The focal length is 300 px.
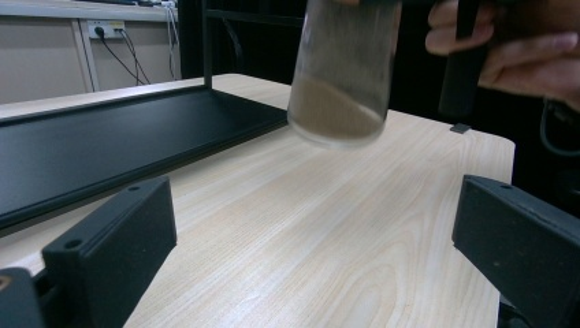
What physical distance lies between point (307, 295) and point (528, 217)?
0.433ft

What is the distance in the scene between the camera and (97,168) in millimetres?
271

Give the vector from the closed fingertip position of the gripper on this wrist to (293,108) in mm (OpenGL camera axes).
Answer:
(-7, 44, -81)

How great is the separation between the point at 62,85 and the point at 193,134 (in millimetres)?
1473

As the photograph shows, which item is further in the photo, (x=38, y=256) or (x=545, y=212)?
(x=38, y=256)

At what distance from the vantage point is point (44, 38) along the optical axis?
130.4cm

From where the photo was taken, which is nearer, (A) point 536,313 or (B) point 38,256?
(A) point 536,313

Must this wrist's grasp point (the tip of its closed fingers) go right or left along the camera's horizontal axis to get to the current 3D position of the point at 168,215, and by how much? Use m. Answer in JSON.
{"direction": "left", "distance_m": 0.045}

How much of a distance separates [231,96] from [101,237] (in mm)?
469

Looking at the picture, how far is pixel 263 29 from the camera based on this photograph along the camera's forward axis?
123.1 cm

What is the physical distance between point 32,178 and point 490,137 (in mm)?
588

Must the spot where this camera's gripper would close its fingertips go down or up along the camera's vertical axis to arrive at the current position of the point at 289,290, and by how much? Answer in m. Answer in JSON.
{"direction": "down", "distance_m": 0.068}

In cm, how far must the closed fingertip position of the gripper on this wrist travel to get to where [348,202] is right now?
16.3

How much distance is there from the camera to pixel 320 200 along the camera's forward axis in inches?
10.54

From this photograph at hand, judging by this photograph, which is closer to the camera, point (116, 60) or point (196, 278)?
point (196, 278)

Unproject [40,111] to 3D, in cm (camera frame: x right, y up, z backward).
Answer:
(-33.7, 7.2, -39.7)

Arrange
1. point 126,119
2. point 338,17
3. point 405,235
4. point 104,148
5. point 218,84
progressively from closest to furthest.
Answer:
point 338,17 < point 405,235 < point 104,148 < point 126,119 < point 218,84

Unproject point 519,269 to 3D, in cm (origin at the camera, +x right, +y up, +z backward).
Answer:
(5.7, -2.6, -7.3)

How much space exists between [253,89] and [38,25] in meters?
1.298

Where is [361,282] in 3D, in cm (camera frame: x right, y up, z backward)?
(4.5, -7.5, -18.8)

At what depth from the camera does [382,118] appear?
0.193 meters

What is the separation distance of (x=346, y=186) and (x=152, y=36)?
68.43 inches

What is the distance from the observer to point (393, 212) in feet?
0.854

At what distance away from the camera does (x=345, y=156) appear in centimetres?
35.7

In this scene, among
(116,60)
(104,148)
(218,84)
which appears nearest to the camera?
(104,148)

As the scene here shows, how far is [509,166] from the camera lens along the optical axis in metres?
0.374

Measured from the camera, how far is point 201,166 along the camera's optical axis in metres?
0.303
